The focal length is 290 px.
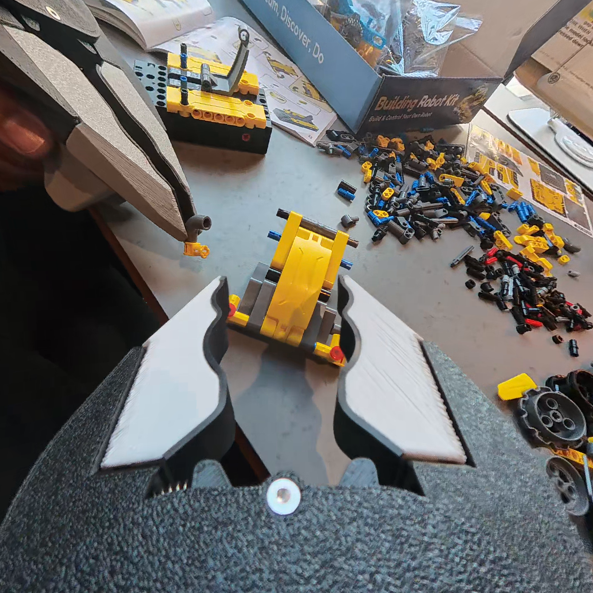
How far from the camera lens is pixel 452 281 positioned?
259 mm

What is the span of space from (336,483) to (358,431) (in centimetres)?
10.3

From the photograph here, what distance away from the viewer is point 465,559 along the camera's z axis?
4.4cm

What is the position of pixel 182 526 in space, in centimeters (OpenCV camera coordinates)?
(-1.9, 3.8, 4.5)

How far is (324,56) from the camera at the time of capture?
12.87 inches

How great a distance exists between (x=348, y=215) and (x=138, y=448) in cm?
22.5

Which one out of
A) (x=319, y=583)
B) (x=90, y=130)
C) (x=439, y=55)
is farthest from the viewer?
(x=439, y=55)

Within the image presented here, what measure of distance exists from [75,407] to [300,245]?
0.704 ft

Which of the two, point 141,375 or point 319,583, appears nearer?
point 319,583

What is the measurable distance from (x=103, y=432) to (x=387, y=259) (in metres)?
0.228

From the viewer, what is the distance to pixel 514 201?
37.2 cm

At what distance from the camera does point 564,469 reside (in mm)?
183

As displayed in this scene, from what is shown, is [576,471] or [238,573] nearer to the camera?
[238,573]

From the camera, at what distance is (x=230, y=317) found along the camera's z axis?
0.161 m

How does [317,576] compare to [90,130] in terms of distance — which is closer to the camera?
[317,576]

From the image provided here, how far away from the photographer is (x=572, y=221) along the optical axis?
392mm

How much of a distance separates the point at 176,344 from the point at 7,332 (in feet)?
0.842

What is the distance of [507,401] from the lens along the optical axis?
211 mm

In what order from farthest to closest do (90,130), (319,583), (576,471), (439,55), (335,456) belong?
1. (439,55)
2. (576,471)
3. (335,456)
4. (90,130)
5. (319,583)

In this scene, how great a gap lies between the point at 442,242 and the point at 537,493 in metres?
0.259

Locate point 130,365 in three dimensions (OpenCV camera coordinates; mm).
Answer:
(-48, 20, 81)

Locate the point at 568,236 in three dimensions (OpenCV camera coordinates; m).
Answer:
(0.325, -0.071, 0.369)

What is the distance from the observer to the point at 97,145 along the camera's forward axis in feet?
0.428
